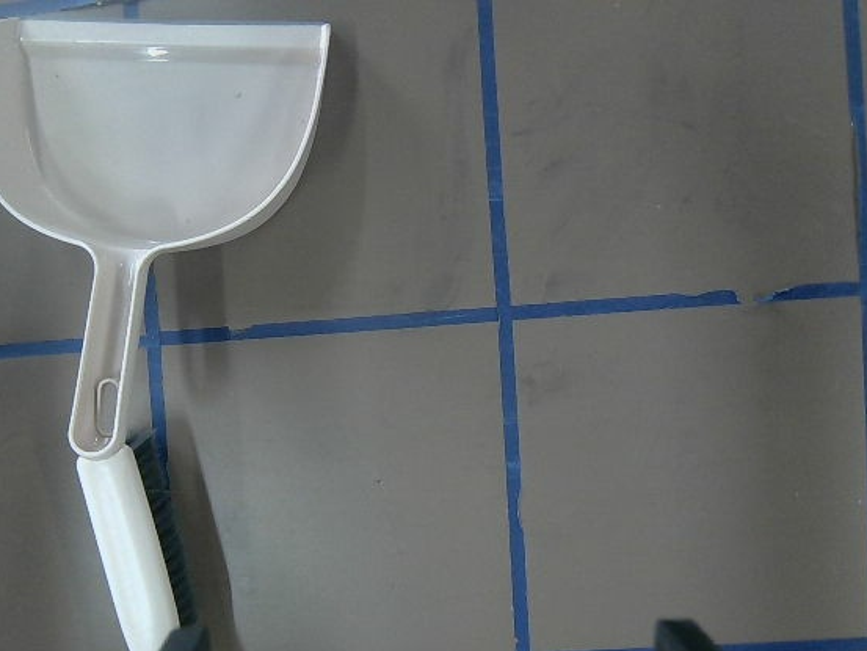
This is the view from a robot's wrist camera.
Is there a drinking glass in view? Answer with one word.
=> No
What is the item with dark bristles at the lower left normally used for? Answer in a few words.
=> Sweeping up dirt
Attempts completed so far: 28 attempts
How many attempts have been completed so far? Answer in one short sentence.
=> So far, 28 attempts have been completed.
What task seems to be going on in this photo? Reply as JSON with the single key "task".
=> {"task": "handling a dustpan and brush"}
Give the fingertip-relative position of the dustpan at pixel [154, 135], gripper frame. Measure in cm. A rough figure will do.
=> left: 17, up: 19 and forward: 36
